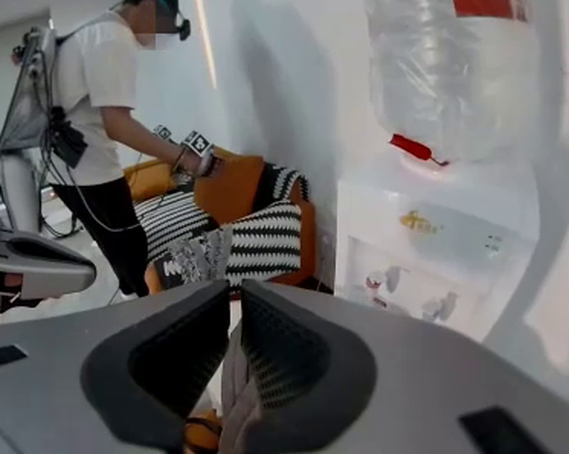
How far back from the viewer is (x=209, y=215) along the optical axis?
47.07 inches

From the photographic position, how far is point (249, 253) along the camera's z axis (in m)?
0.761

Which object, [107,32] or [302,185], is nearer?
[107,32]

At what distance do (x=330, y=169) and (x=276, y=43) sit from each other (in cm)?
51.0

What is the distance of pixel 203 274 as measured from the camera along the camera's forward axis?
66.8 centimetres

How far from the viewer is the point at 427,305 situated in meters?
0.371

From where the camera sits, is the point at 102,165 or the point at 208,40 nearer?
the point at 102,165

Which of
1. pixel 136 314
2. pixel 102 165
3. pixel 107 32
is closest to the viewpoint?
pixel 136 314

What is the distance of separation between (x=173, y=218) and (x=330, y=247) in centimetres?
83.3

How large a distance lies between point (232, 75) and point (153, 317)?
1160 mm

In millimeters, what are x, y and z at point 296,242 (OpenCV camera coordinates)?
(45, 59, 867)

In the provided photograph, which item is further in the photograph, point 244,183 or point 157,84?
point 157,84

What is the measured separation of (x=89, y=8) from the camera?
3.767ft

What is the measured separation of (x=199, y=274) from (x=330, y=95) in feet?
2.238

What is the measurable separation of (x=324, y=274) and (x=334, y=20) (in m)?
0.988

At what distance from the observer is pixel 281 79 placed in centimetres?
75.1

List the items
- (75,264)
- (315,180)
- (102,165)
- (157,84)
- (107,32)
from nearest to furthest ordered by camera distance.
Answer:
(75,264)
(107,32)
(102,165)
(315,180)
(157,84)

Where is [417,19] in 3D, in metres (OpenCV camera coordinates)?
(0.180, -0.235, 0.198)

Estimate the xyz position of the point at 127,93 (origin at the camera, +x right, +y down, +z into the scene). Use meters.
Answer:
(-0.453, -0.375, 0.488)

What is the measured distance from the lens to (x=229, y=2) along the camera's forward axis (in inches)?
27.27

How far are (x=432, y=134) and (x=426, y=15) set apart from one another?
0.152 m

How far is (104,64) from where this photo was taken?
15.83 inches

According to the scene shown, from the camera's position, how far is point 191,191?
1.514m
